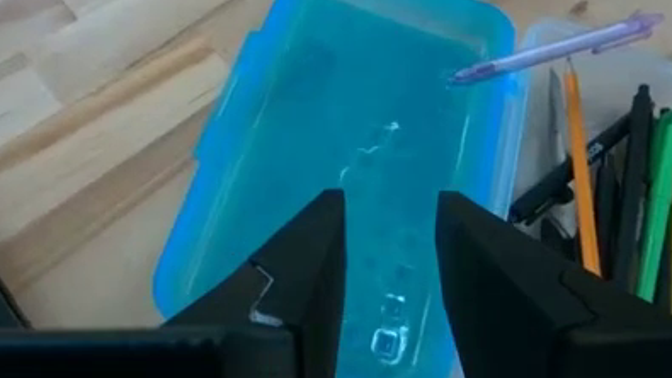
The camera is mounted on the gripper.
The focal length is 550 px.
Along the approach axis, how far is the orange pencil at column 584, row 194 ahead of the jaws? I need it in cm.
Answer: 16.4 centimeters
If the gripper moves 30 centimeters in the direction it points, is it still short of the green marker at column 671, row 120, or not?
Answer: No
Which direction and how far sideways to align the fingertips with the green marker at column 671, row 120? I need it in cm.
Answer: Right: 17.9 centimeters
